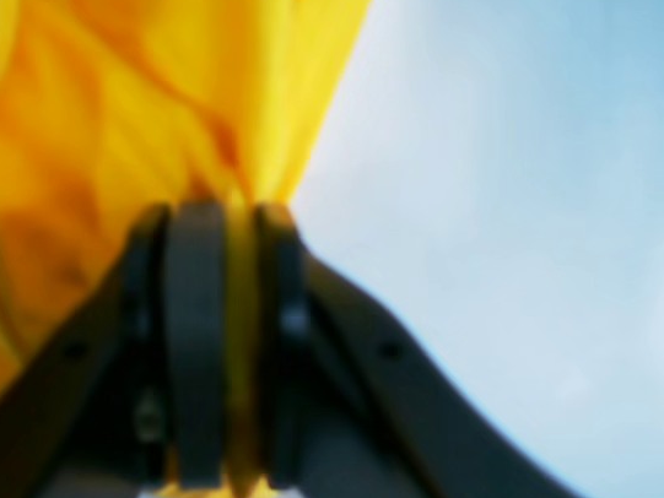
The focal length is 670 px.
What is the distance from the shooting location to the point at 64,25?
0.365 feet

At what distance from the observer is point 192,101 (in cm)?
11.2

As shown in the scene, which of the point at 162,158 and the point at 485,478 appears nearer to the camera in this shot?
the point at 485,478

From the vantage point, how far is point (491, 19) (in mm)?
124

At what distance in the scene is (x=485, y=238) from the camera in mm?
123

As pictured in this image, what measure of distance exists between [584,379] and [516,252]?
0.025 meters

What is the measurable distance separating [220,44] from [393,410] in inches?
2.69

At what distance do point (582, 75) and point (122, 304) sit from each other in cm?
8.7

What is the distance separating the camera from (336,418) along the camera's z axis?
8.2 cm

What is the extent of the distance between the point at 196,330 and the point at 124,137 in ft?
0.139

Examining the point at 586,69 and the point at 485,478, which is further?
the point at 586,69

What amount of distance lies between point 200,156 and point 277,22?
0.025 meters

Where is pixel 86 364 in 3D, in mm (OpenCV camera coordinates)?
(-30, 14, 78)

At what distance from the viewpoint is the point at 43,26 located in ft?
0.364

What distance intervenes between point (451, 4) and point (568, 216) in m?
0.042

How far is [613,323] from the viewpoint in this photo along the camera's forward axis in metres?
0.121

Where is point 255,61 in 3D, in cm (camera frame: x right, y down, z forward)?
(-1.3, -3.0, 11.0)

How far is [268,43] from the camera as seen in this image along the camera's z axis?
11.0 centimetres

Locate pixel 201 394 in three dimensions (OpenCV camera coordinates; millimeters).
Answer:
(-18, 20, 88)

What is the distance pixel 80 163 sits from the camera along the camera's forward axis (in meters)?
0.111
